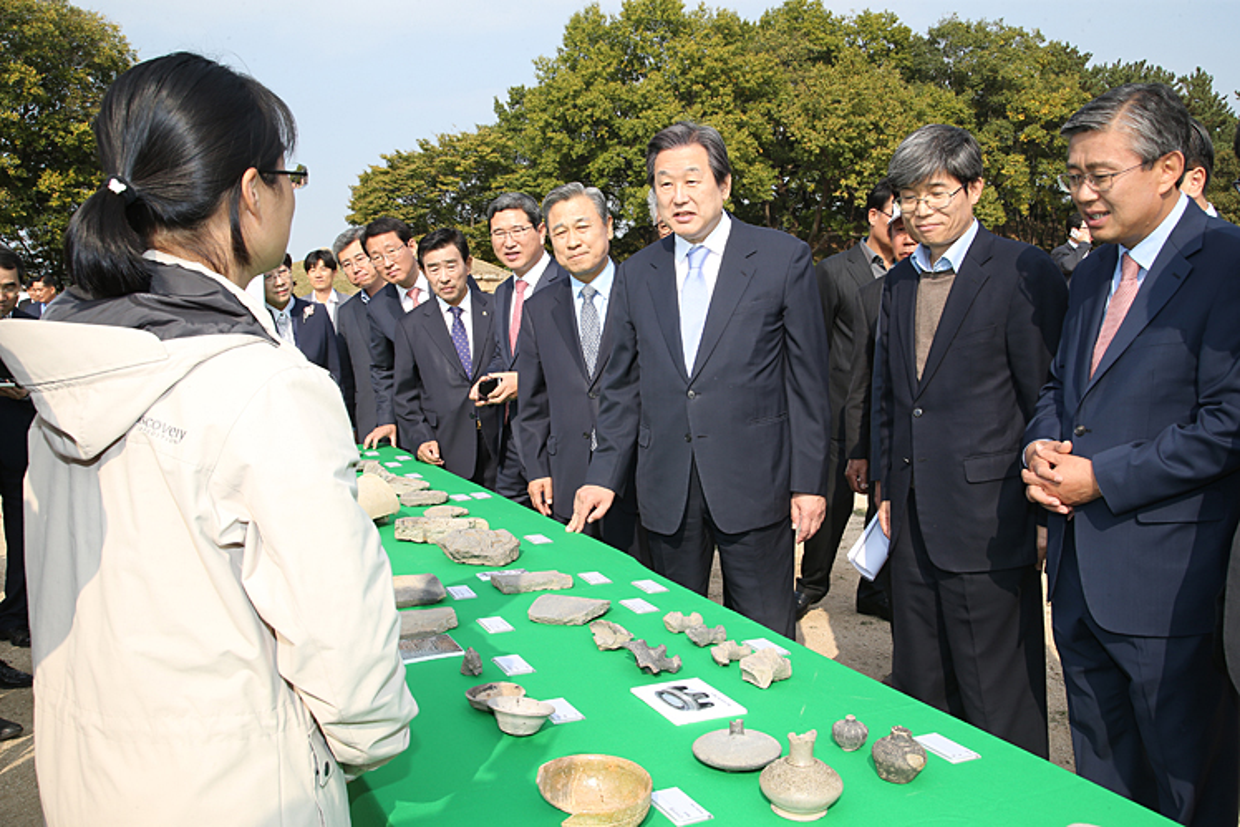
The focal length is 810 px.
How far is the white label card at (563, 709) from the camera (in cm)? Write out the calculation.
Endpoints: (549, 718), (585, 718)
Real span: about 7.3 cm
Span in the image = 585 - 549 = 36 px
Distance = focal length * real span / span in the image = 810 * 7.3 / 36 = 164.2 cm
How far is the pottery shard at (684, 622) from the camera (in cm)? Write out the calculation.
Endpoints: (663, 622), (703, 620)
Real span: about 10.0 cm
Span in the image = sqrt((703 - 663)^2 + (622 - 620)^2) = 40 px
Distance = focal length * real span / span in the image = 810 * 10.0 / 40 = 202.5 cm
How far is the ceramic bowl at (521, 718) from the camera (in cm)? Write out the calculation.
Endpoints: (489, 707), (554, 707)
Real span: about 12.3 cm
Span in the image = 554 - 489 = 65 px
Distance = focal length * real span / span in the image = 810 * 12.3 / 65 = 153.3 cm
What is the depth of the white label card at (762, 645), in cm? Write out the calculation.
Endpoints: (742, 641), (789, 650)
Real span: about 11.5 cm
Span in the image = sqrt((789 - 742)^2 + (650 - 641)^2) = 48 px
Distance = focal length * real span / span in the image = 810 * 11.5 / 48 = 194.1 cm
